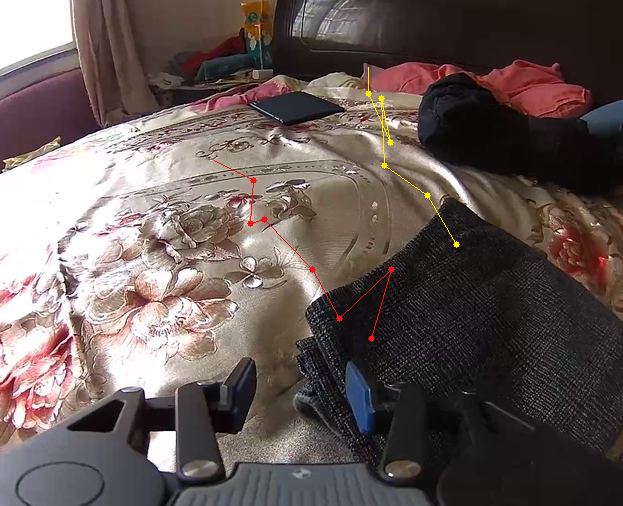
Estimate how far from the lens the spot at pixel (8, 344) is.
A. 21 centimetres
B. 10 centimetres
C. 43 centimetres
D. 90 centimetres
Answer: A
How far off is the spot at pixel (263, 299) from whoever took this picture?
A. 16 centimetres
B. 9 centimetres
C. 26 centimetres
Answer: C
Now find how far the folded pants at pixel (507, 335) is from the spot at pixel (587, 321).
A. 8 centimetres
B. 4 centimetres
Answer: A
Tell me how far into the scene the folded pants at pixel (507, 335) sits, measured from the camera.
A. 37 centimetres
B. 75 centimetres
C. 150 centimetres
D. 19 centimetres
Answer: D
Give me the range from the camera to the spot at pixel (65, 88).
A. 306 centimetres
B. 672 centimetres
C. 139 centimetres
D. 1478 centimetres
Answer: C
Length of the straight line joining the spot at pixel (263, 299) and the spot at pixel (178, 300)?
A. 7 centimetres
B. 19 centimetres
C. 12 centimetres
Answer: A
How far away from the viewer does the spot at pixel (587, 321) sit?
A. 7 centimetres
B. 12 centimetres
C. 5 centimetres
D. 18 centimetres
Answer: D
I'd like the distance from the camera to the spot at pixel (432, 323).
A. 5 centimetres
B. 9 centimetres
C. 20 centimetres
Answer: C
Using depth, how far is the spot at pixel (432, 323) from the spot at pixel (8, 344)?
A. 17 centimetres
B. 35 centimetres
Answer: B
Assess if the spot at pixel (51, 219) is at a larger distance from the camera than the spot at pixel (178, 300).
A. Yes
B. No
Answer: A
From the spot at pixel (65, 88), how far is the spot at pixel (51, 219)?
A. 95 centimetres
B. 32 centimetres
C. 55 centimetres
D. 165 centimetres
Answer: D
